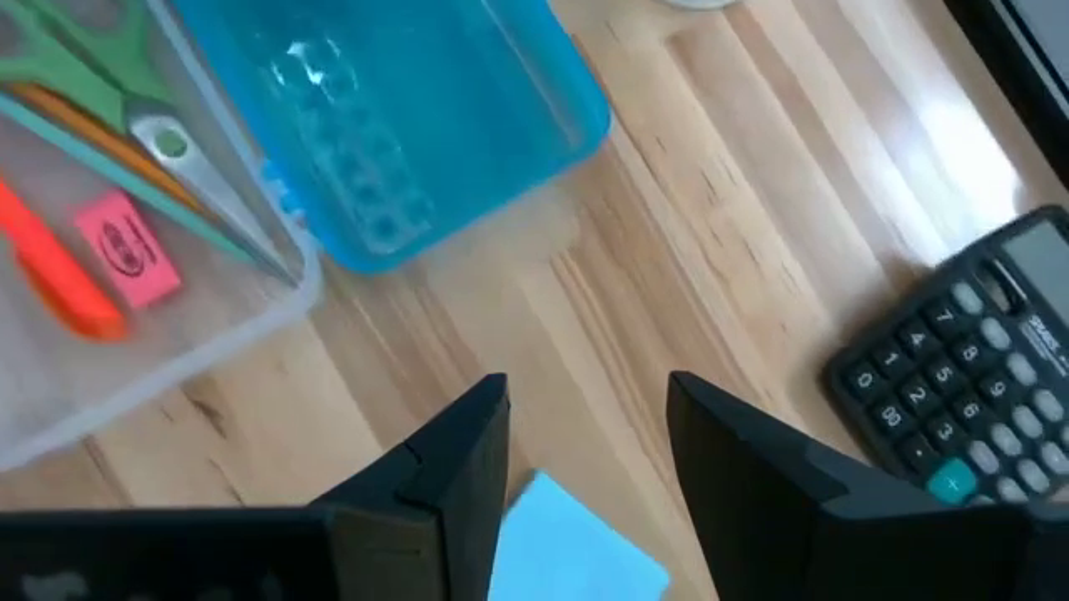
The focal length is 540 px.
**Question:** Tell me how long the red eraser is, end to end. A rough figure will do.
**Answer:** 5 centimetres

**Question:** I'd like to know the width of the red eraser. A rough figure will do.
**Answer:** 2 centimetres

